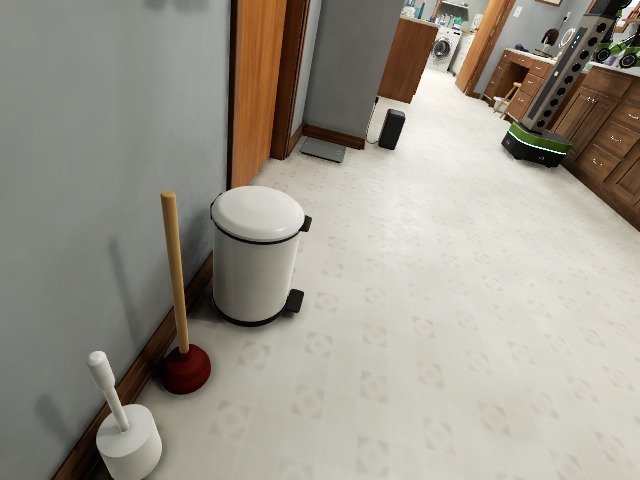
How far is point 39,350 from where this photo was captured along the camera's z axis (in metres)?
0.460

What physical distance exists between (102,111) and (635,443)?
1.568 m

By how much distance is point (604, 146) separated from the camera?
2.646 metres

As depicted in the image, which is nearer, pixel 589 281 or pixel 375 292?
pixel 375 292

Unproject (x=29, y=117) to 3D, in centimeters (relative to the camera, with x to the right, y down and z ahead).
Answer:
(-33.2, -14.0, 35.9)

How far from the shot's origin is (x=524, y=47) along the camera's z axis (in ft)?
16.292

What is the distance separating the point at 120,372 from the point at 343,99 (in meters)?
2.068

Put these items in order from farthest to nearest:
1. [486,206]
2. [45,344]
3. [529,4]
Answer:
[529,4] > [486,206] > [45,344]

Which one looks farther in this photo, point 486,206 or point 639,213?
point 639,213

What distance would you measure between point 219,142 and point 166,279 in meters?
0.414

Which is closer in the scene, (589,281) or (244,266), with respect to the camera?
(244,266)

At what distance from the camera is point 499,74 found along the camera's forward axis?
4936 millimetres

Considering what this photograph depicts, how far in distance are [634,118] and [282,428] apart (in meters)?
3.332

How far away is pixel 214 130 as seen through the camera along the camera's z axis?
0.862m

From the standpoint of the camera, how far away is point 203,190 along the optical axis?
893 mm

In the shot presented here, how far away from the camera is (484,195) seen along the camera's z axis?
7.169 ft

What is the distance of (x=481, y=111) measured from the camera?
4.628m

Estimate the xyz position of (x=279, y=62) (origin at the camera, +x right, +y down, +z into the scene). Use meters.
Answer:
(-0.210, -0.918, 1.626)

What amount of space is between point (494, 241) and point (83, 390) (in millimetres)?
1812

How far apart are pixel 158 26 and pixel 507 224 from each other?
1.988 meters

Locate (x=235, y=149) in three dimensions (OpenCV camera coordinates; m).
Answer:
(-0.277, -0.297, 1.032)

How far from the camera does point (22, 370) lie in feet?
1.441

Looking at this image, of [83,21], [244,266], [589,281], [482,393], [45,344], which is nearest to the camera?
[83,21]
